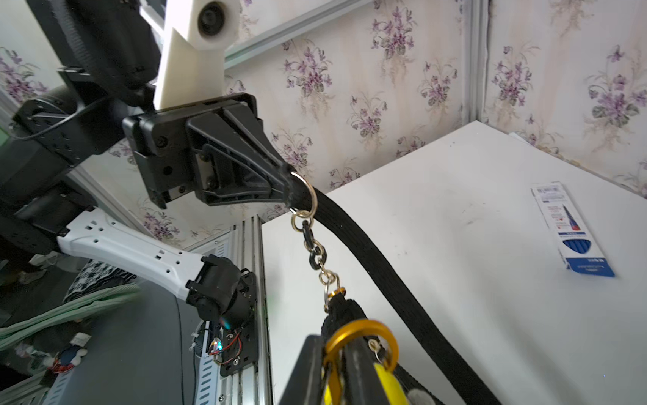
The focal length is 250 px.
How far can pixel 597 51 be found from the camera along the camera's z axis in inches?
17.52

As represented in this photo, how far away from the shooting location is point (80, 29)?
0.170m

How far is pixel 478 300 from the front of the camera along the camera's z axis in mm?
401

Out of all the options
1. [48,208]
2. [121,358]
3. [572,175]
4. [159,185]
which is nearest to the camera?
[159,185]

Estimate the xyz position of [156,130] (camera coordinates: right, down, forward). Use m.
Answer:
(-0.099, -0.040, 0.154)

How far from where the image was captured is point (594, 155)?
1.649ft

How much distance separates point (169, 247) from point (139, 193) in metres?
0.331

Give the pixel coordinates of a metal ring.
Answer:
(304, 191)

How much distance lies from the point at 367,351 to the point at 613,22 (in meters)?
0.659

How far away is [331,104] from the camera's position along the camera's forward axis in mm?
675

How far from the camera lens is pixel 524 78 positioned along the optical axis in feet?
1.951

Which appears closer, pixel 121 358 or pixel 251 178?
pixel 251 178

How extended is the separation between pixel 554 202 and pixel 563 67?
0.266m

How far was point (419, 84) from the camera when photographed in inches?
27.65

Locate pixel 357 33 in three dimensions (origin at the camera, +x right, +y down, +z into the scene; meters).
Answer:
(0.081, -0.372, 0.603)

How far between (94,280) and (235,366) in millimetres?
574

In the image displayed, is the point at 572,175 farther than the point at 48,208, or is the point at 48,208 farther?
the point at 572,175

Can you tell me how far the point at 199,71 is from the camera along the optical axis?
172mm
